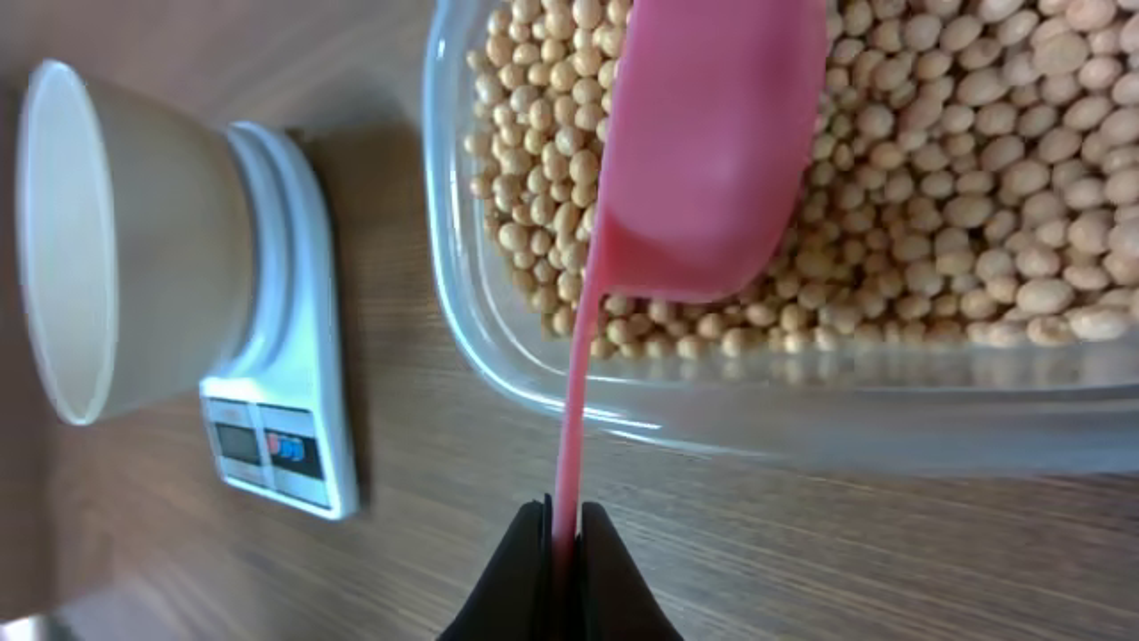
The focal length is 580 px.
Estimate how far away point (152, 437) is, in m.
0.53
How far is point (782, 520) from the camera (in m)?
0.17
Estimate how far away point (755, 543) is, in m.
0.17
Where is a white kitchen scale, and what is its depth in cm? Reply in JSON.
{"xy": [274, 415], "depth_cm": 32.1}
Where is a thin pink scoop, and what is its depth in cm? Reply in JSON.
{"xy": [705, 161], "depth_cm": 10.0}
